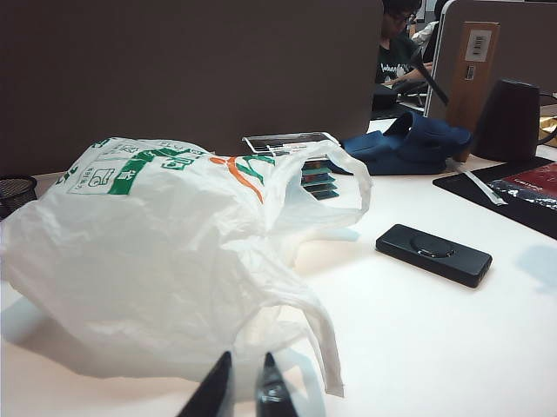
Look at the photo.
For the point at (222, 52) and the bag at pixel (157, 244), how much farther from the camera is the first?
About 39 cm

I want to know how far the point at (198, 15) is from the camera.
About 70 cm

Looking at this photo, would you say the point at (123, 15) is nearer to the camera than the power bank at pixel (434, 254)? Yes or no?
No

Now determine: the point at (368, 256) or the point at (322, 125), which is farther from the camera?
The point at (322, 125)

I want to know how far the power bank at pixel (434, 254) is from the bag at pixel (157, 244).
About 36 cm

